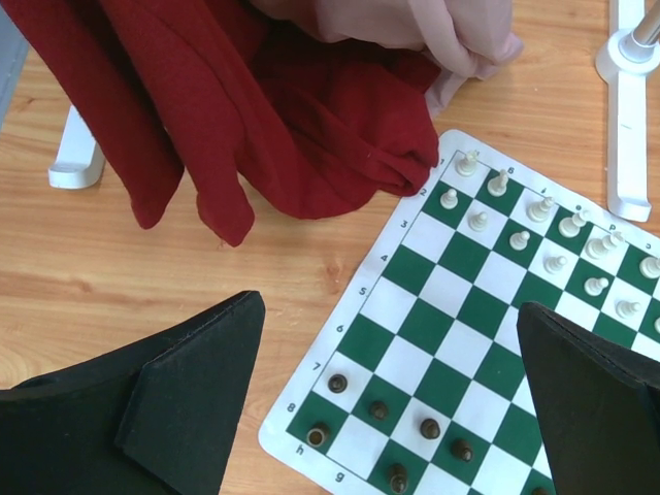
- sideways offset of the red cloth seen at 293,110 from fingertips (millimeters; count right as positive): -92
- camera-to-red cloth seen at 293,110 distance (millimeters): 400
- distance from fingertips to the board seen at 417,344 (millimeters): 237
